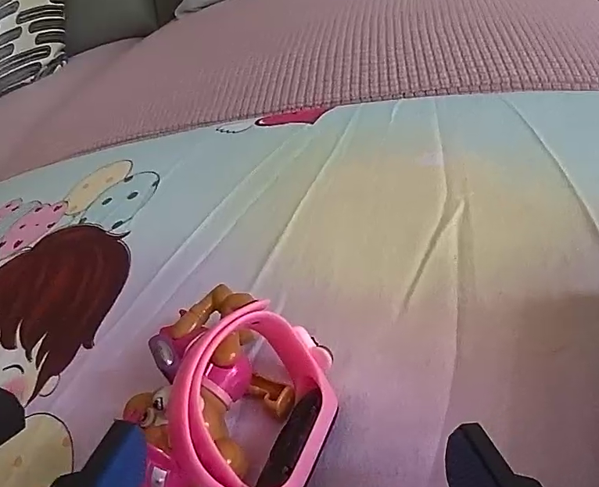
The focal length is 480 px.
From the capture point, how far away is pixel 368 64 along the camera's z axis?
0.35m

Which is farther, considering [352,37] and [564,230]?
[352,37]

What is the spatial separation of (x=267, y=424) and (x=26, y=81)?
1.01m

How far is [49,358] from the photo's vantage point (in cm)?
21.0

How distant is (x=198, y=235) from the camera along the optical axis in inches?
9.46

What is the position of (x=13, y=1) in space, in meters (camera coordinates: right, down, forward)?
(-0.610, -0.548, 0.819)

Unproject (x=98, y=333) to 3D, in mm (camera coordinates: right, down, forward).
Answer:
(-95, 41, 211)

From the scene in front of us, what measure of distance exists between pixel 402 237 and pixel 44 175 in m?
0.36

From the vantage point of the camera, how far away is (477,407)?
0.445 feet

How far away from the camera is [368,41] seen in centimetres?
38.7

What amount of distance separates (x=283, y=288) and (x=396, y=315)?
0.05 meters

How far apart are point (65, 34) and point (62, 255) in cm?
88.3

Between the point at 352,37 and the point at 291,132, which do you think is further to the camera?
the point at 352,37

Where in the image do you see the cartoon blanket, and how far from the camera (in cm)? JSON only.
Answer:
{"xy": [439, 230], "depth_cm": 19.2}

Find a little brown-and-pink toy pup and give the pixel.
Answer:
[213, 417]

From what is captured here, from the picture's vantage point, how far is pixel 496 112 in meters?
0.25

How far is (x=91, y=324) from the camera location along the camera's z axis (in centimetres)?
21.7

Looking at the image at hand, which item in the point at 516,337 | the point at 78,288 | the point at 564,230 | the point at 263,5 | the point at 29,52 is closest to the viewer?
the point at 516,337

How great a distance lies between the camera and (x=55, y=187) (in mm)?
363
